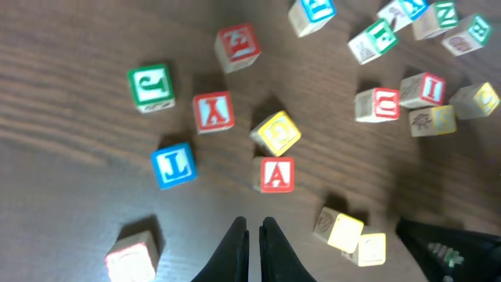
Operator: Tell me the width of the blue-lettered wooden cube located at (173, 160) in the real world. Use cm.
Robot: 3.1 cm.
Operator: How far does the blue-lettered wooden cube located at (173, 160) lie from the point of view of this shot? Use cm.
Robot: 20.3 cm.
